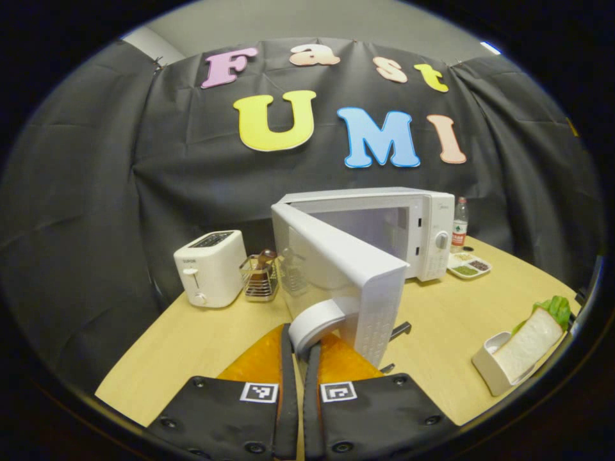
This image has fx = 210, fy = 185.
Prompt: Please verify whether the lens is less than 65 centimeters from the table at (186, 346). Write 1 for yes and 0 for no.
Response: 1

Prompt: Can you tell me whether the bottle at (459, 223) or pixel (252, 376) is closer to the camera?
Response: pixel (252, 376)

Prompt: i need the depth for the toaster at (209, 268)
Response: 43.3 centimeters

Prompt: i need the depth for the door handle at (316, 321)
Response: 11.7 centimeters

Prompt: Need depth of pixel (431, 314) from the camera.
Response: 35.2 centimeters

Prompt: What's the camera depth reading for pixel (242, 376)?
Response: 7.1 centimeters

